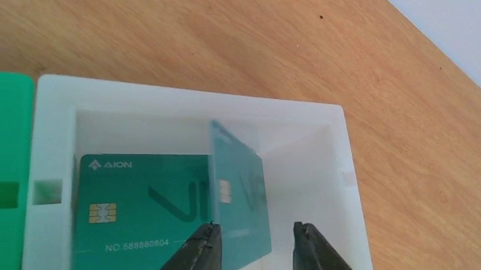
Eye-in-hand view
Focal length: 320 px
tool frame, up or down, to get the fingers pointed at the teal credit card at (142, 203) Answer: down
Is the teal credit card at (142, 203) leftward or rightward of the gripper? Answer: left
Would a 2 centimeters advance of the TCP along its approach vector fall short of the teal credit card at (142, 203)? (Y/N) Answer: Y
